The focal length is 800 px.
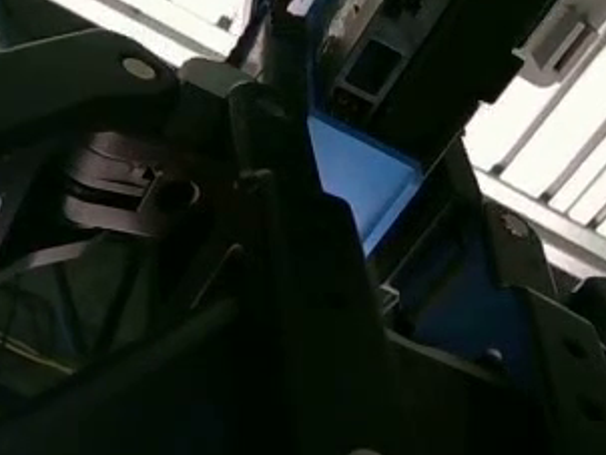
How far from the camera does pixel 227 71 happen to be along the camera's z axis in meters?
0.123

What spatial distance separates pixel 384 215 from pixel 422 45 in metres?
0.027

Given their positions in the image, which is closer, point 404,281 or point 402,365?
point 402,365

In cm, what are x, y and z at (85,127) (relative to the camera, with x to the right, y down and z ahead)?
(-2.6, -1.2, 9.6)

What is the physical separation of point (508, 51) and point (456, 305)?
1.54 inches

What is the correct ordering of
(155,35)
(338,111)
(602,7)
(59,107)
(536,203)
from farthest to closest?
(536,203) → (155,35) → (602,7) → (338,111) → (59,107)

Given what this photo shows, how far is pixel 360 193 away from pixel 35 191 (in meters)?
0.050

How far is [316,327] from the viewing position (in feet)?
0.257

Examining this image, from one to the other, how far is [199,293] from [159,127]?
23 millimetres

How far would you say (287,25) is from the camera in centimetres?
14.2

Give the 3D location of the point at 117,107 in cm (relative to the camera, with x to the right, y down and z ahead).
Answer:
(-2.3, -1.5, 10.0)

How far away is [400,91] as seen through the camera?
124 mm

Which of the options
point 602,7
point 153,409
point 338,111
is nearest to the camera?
point 153,409

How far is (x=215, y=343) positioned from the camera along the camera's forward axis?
81 mm

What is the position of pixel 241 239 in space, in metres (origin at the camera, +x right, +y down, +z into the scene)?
(-0.007, 0.001, 0.093)

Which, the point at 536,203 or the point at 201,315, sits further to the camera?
the point at 536,203

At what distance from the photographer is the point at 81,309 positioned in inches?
61.85

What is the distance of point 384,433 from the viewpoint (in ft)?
0.234

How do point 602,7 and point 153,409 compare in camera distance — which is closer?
point 153,409

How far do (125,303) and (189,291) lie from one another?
145.8 centimetres

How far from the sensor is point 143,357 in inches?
2.99

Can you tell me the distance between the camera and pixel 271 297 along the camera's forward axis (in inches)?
3.17
